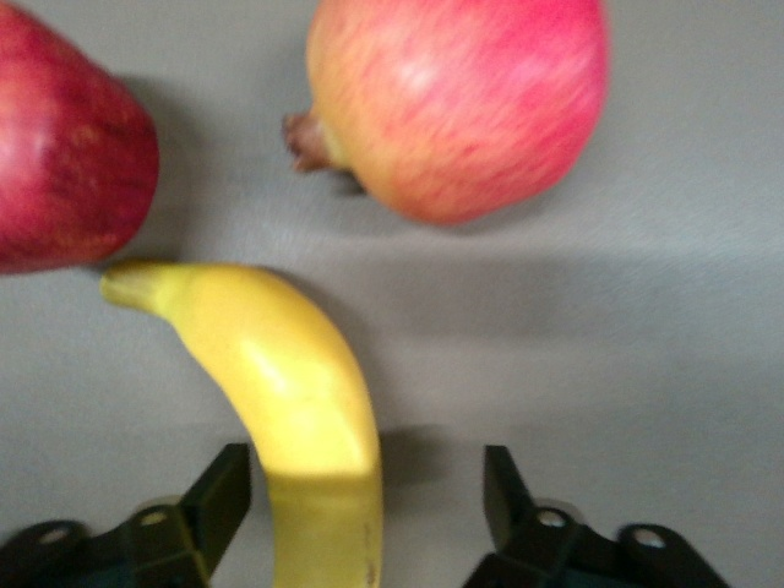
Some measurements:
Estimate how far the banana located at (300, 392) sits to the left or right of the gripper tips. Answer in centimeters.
Left 1.6 cm.
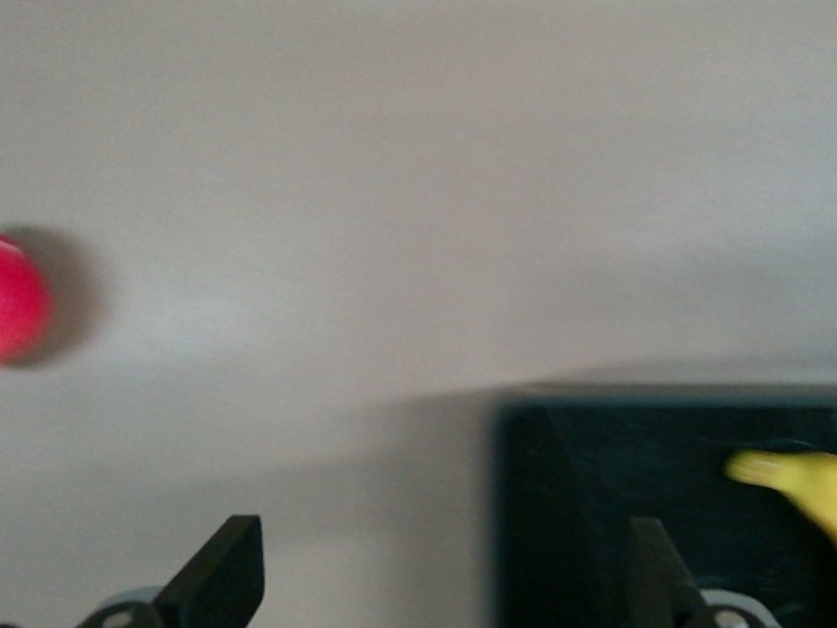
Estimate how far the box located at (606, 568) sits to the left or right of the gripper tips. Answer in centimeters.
Right 7.8 cm.
